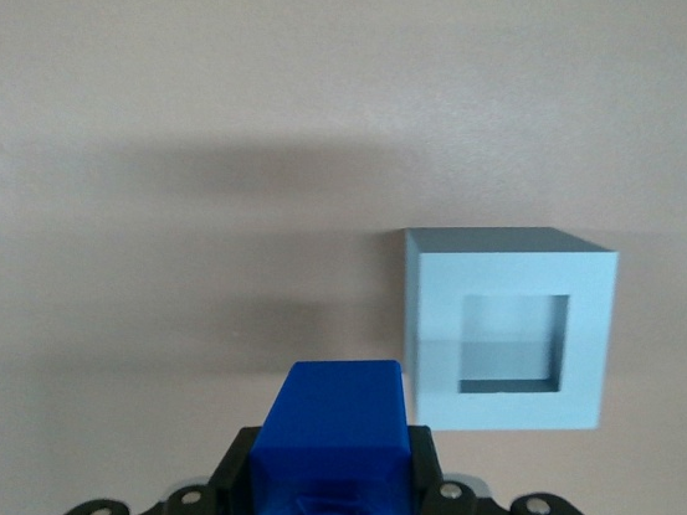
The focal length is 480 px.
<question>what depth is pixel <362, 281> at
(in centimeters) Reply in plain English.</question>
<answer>Its depth is about 29.9 centimetres.</answer>
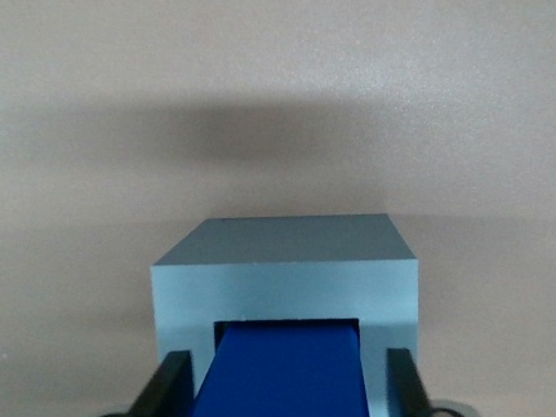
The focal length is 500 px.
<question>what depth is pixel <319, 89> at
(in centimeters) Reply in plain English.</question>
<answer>Its depth is about 23.5 centimetres.</answer>
